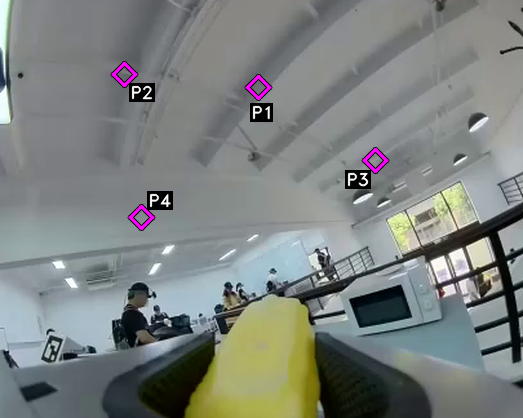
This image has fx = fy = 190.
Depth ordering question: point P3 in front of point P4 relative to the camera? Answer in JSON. {"result": false}
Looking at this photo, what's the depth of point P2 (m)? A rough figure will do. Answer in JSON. {"result_m": 1.7}
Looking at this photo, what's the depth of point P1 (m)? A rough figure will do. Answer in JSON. {"result_m": 2.5}
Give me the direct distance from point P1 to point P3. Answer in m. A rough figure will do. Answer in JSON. {"result_m": 4.5}
